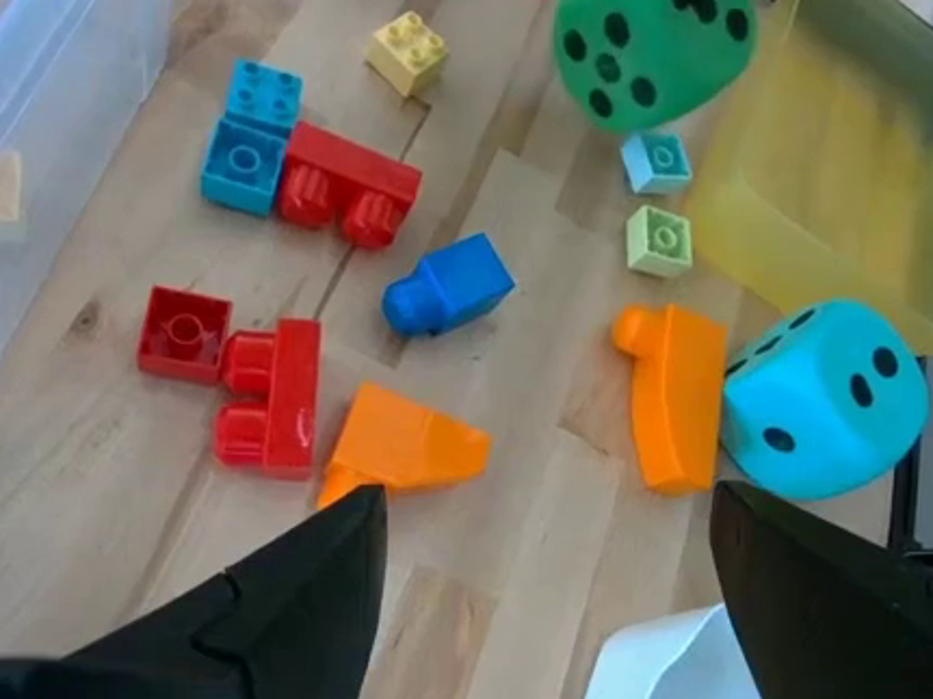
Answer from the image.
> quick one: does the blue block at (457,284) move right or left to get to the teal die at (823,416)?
right
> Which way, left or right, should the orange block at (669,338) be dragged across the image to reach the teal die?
right
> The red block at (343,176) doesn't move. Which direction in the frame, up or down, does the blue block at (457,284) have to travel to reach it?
up
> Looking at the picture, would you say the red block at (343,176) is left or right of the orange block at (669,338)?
left
